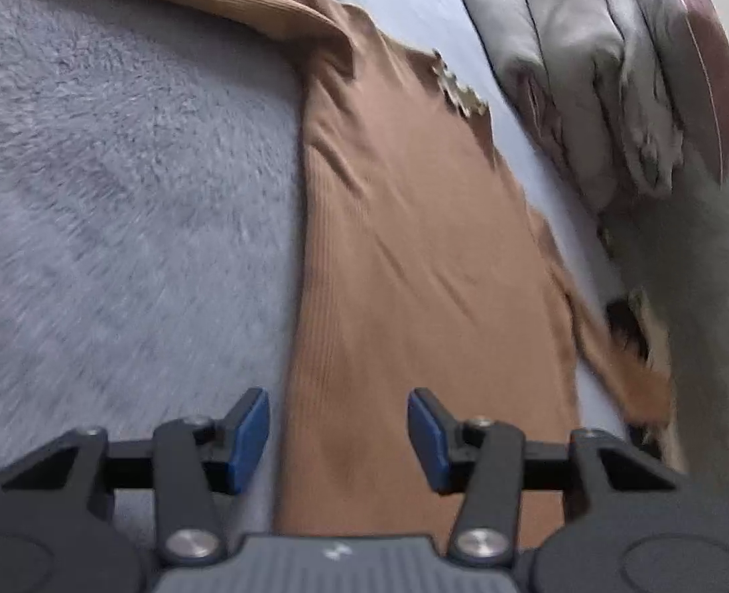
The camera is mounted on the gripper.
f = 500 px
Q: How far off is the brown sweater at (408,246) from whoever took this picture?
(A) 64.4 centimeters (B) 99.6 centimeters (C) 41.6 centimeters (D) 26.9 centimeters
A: D
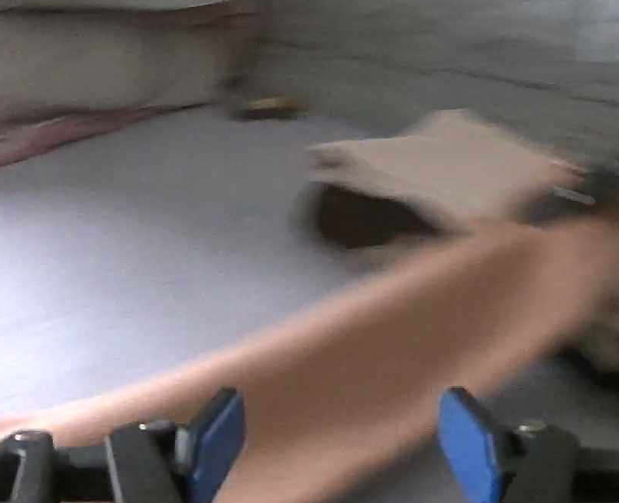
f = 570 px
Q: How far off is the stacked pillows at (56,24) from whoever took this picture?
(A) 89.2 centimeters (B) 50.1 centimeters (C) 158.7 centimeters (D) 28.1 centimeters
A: B
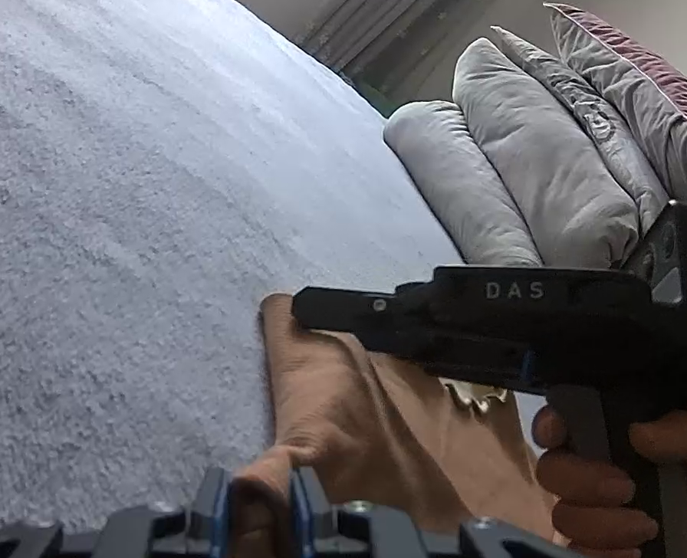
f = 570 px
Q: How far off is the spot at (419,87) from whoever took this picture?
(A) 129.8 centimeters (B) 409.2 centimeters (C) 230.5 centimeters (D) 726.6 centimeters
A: C
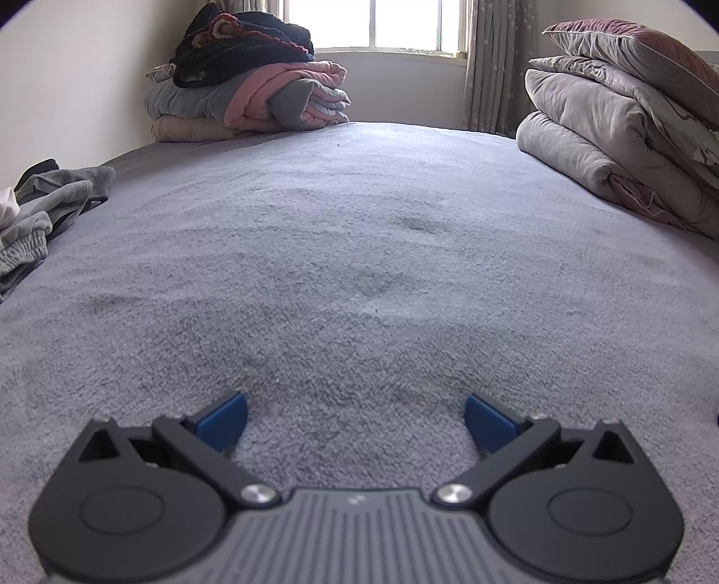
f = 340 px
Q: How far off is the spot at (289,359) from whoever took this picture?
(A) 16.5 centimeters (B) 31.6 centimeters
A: A
